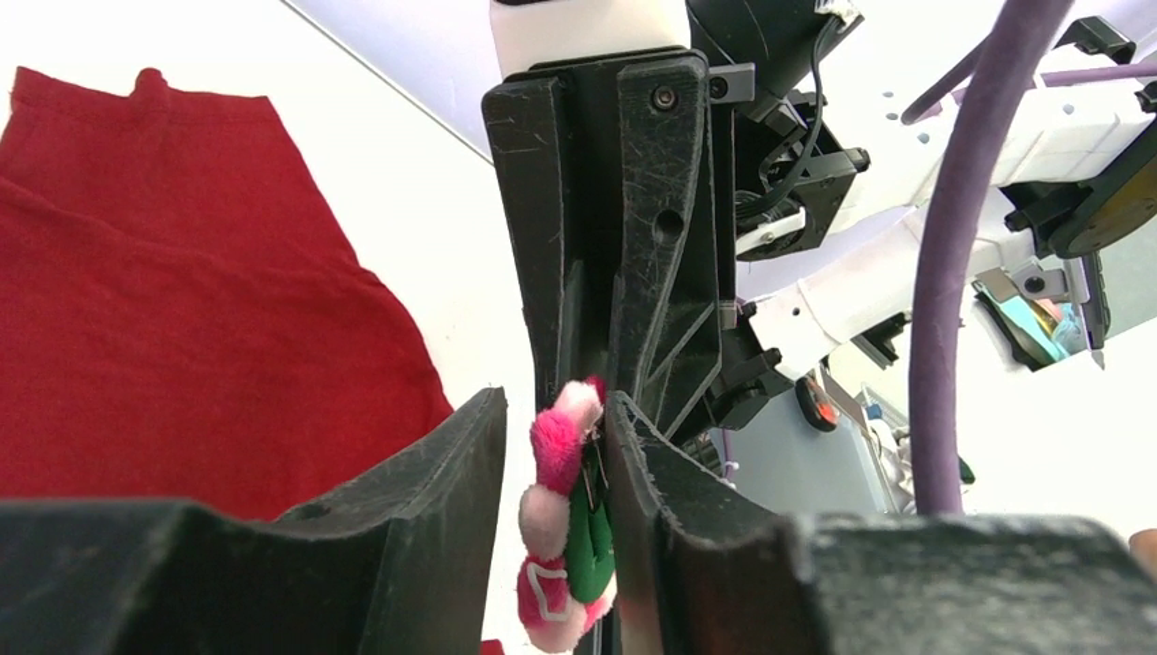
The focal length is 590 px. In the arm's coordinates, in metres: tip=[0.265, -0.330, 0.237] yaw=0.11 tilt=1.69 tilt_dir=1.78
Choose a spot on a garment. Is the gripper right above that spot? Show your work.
Garment: at (218, 375)
Going straight down, the gripper lands at: (554, 401)
Offset right in the picture ≈ -0.071 m
Offset up in the picture ≈ 0.125 m
Picture right, in the arm's axes = (cos(yaw), sin(yaw)) = (cos(0.11), sin(0.11)) = (0.994, 0.110)
Picture up, in the arm's axes = (-sin(yaw), cos(yaw)) = (-0.110, 0.994)
Move = offset right * picture right + offset up * picture up = -0.071 * (0.994, 0.110) + 0.125 * (-0.110, 0.994) = (-0.084, 0.116) m
Goal = tip + move = (0.265, -0.330) + (-0.084, 0.116) = (0.181, -0.214) m
Length of the move = sqrt((-0.084)^2 + 0.116^2) = 0.143 m
Lined up (within 0.02 m)? 0.143 >= 0.02, so no
